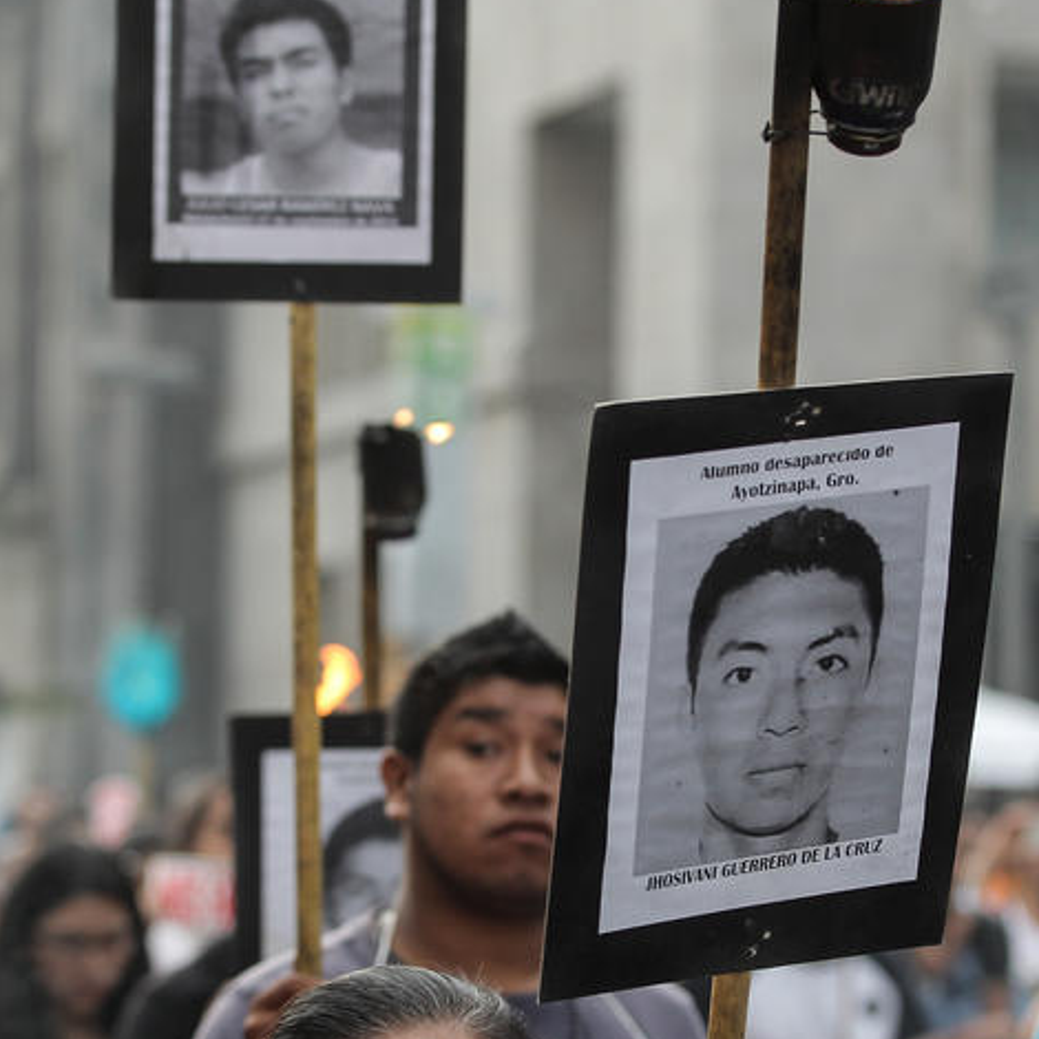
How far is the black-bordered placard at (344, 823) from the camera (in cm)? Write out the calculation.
Edges: (265, 713), (265, 960)
Physical size ≈ 38.1 cm
Size in pixels = 960 - 713 = 247 px
Focal length ≈ 3130 px
Depth = focal length * physical size / size in pixels = 3130 * 38.1 / 247 = 482.8 cm
